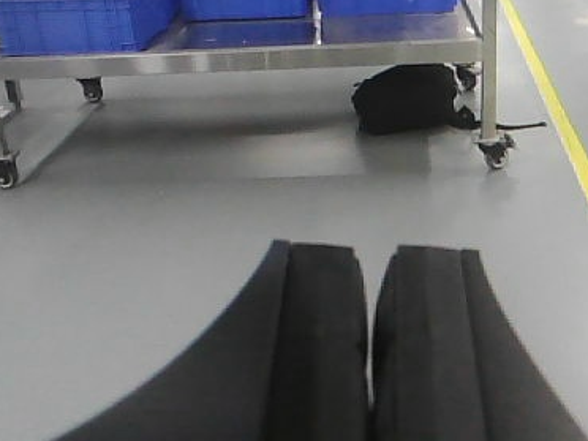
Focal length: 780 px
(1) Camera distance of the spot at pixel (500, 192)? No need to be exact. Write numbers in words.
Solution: two hundred thirteen centimetres
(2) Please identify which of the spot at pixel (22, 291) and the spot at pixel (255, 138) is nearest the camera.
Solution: the spot at pixel (22, 291)
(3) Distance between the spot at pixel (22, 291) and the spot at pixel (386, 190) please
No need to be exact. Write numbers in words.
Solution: ninety-six centimetres
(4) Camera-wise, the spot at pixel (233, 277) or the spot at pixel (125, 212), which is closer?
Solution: the spot at pixel (233, 277)
